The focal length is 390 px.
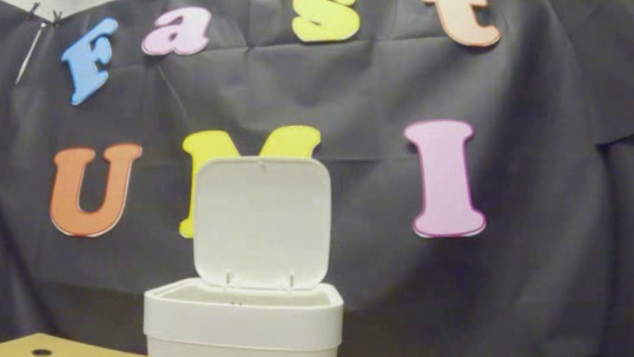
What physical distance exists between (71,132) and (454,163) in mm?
1079

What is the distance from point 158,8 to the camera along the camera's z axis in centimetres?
110.6

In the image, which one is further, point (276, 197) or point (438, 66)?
point (438, 66)

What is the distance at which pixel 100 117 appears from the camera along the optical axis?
3.239 feet

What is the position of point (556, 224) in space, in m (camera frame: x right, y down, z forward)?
(0.594, 0.096, 0.781)

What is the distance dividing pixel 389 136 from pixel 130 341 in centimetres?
89.4

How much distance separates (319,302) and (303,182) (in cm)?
18.7

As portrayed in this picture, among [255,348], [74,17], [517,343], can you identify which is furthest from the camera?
[74,17]

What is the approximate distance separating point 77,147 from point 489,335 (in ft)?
4.142

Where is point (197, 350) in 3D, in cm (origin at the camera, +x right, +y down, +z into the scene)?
(-10.7, 17.9, 30.0)

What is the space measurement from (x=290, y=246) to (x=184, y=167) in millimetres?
521

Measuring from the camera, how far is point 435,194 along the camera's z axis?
0.835m

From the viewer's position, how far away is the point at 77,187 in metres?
0.922

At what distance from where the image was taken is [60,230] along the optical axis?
0.892 m

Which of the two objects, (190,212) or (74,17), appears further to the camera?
(74,17)

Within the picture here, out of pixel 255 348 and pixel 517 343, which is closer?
pixel 255 348

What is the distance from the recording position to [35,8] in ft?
3.640

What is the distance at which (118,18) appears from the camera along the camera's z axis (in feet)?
3.632

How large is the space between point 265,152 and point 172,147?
25.2 cm

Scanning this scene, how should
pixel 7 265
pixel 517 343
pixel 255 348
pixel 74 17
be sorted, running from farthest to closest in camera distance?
pixel 74 17
pixel 7 265
pixel 517 343
pixel 255 348

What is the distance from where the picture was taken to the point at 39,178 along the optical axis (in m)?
0.922

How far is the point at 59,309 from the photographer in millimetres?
839

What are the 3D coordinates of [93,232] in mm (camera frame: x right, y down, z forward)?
(-607, 154, 890)
